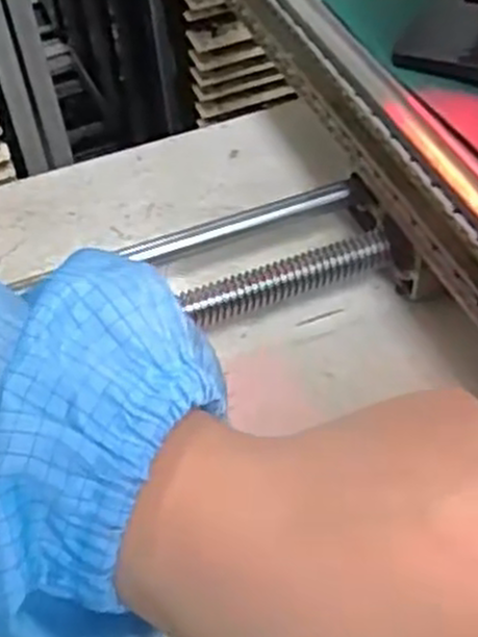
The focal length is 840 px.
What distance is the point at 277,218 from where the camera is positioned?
18.58 inches

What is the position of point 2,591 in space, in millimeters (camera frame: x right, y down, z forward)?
(-53, 60, 187)

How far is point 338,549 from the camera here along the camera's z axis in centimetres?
18.5

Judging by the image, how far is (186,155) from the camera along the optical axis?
564mm

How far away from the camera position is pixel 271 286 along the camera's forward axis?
436mm

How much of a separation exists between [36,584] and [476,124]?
0.921 ft

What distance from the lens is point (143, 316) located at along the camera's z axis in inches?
8.85

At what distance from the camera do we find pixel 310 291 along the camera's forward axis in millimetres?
468

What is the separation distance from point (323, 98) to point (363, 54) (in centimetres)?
4.1

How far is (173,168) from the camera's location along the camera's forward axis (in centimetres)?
56.1

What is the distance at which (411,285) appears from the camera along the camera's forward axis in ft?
1.510

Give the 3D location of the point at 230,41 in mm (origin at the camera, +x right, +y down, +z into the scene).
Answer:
(-8, -252, 747)

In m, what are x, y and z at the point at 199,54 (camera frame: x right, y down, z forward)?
(-0.037, -0.245, 0.760)

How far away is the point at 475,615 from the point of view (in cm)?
17.3
